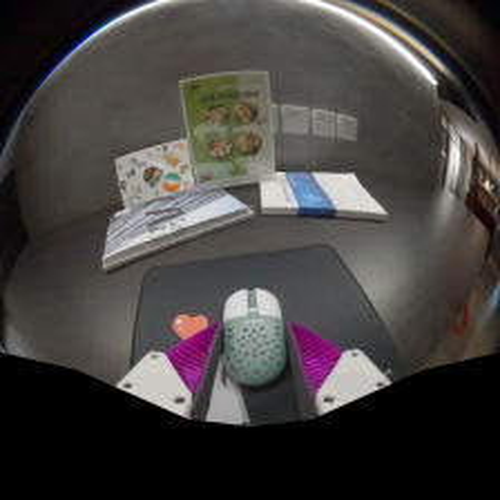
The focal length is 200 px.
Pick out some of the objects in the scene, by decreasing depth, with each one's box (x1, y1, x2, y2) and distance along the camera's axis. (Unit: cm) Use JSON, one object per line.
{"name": "white wall socket", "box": [337, 114, 357, 141], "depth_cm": 50.5}
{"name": "white wall socket", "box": [312, 109, 337, 138], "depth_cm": 49.5}
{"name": "white wall socket", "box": [281, 105, 310, 134], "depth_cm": 47.4}
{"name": "white patterned card", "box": [116, 138, 194, 208], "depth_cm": 44.1}
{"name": "white book", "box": [259, 172, 388, 221], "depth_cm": 42.4}
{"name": "green menu sign", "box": [179, 71, 275, 185], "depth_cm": 39.4}
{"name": "white book", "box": [103, 188, 254, 272], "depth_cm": 35.4}
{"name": "black mouse pad", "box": [132, 246, 404, 424], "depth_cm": 24.0}

